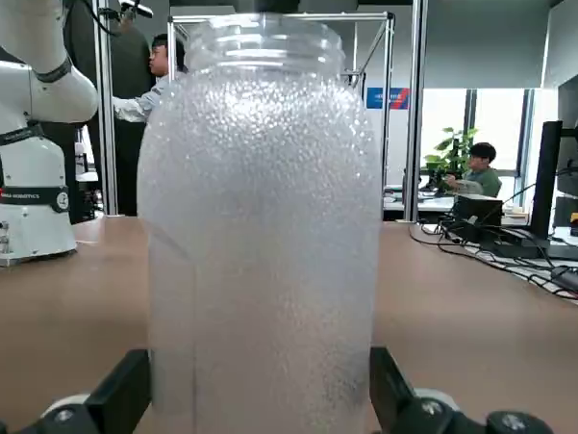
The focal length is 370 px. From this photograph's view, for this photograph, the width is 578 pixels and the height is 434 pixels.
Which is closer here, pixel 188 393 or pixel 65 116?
pixel 188 393

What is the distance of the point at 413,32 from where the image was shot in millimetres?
1347

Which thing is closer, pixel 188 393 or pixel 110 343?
pixel 188 393

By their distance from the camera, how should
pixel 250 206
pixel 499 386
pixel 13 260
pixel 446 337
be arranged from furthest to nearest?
pixel 13 260 > pixel 446 337 > pixel 499 386 > pixel 250 206

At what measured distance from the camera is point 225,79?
11.2 centimetres

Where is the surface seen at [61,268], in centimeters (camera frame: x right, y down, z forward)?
(-44.3, 9.9, 71.1)

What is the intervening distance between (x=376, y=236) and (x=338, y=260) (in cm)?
2.2

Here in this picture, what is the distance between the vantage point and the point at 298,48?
0.12m

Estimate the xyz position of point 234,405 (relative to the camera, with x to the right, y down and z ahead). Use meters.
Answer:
(-0.018, 0.060, 0.118)

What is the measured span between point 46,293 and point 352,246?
0.61m

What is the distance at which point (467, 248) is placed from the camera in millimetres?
968

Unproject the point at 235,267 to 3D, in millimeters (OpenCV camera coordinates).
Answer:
(-16, 15, 112)

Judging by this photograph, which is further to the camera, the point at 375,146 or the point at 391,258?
the point at 391,258

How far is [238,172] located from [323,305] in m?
0.05

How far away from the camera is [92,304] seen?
0.53 metres

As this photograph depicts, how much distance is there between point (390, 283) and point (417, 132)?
2.890 ft

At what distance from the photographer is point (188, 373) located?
0.12 meters

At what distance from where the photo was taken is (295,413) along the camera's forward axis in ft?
0.39

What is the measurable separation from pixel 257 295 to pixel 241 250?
1.5 centimetres

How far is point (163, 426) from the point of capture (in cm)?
13.0

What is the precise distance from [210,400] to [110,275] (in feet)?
2.06

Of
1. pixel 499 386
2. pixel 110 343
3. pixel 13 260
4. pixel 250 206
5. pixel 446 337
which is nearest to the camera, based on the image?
pixel 250 206

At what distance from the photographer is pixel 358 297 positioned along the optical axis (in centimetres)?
12.6
